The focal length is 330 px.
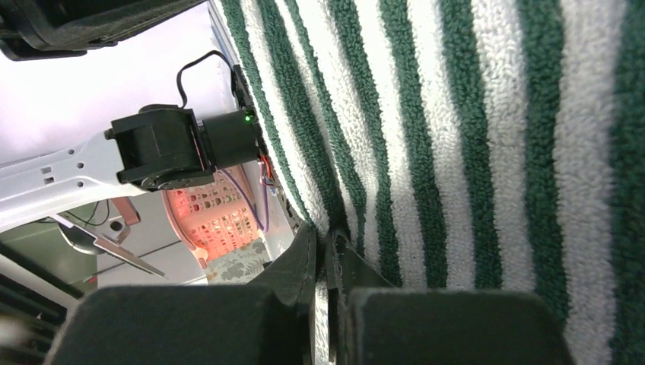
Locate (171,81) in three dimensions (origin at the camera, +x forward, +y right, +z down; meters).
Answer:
(0.624, -0.293, -0.200)

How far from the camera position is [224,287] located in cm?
3.3

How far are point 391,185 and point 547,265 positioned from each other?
0.045 m

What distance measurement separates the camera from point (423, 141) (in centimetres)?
8.7

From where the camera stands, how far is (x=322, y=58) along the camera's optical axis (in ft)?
0.330

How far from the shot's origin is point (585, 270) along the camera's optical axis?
6.4cm

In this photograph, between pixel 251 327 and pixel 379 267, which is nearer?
pixel 251 327

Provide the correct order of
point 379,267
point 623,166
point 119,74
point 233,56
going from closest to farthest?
point 623,166 → point 379,267 → point 233,56 → point 119,74

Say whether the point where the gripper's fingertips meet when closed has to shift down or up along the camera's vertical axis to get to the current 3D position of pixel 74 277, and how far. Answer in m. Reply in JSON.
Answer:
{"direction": "down", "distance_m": 0.627}

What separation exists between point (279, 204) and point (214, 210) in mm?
308

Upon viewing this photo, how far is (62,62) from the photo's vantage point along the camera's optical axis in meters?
0.518

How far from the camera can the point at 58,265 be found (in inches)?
92.36

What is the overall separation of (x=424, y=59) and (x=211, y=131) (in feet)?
1.075

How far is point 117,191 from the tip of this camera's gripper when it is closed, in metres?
0.289

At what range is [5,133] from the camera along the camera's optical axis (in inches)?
21.53

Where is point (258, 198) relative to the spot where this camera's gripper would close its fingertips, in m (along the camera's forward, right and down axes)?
(0.523, -0.135, 0.006)

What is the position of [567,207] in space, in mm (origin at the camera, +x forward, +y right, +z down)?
(63, 47, 4)

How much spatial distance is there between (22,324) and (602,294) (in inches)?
128.73

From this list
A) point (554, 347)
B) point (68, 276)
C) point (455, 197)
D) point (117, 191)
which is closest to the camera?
point (554, 347)

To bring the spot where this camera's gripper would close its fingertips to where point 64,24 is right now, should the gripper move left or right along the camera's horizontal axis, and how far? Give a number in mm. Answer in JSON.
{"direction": "left", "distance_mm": 87}

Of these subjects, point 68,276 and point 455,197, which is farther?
point 68,276

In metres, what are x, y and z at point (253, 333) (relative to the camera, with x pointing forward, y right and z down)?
(0.031, -0.007, 0.014)

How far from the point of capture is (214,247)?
2.590ft

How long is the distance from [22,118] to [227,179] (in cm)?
35.8

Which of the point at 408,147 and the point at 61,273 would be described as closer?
the point at 408,147

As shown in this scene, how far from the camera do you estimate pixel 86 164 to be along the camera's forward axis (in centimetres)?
31.8
